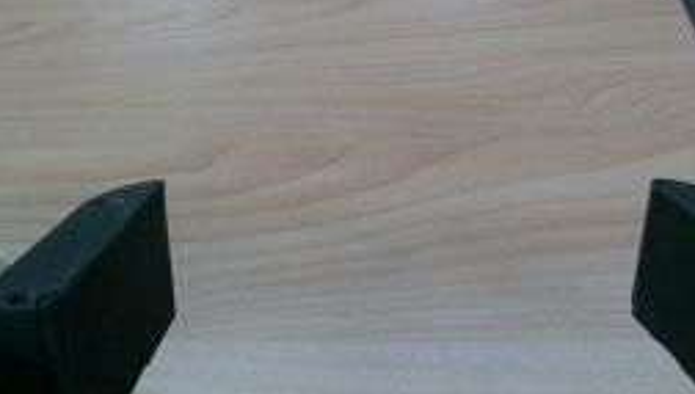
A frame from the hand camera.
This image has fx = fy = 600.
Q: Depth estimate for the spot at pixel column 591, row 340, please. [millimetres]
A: 183
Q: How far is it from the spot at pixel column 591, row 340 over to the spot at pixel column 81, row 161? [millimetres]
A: 210
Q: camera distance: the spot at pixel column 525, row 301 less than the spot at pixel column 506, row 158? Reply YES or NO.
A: YES
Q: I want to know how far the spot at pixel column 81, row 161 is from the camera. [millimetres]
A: 256
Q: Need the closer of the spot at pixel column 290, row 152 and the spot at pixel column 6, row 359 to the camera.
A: spot at pixel column 6, row 359
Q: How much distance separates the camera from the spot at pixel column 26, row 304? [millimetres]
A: 64
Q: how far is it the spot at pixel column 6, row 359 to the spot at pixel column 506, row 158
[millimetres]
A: 194
